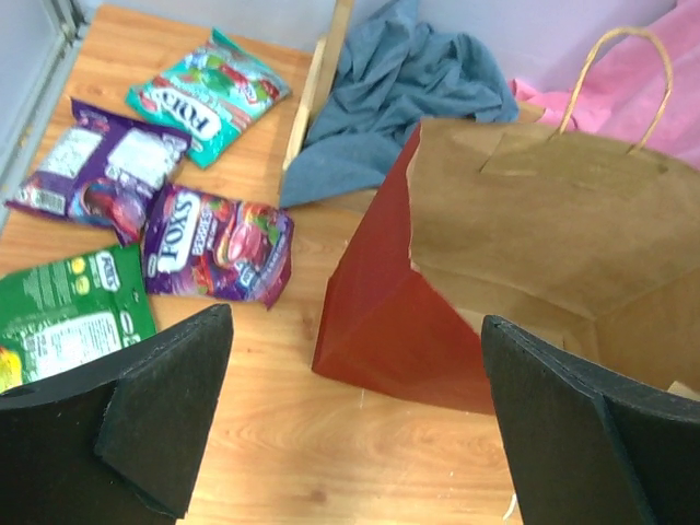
[request] Along the direction of approach, how far does the bag at (560,232) lie ahead of the tips?
[reply] 0.218 m.
[request] Is the bag at (560,232) found on the right side of the jaws from the camera's view?
[reply] Yes.
